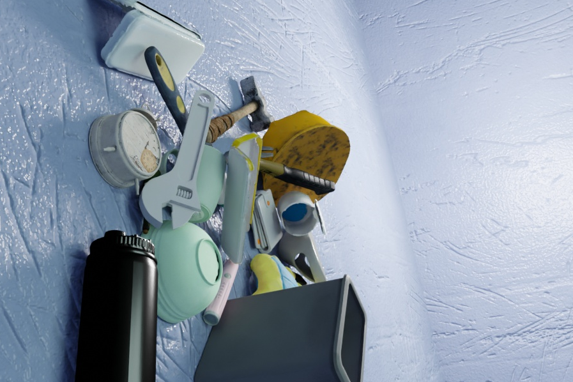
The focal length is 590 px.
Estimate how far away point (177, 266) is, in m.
0.798
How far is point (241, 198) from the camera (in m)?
0.947
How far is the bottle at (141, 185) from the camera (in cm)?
83.6
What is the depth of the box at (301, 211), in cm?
119.5
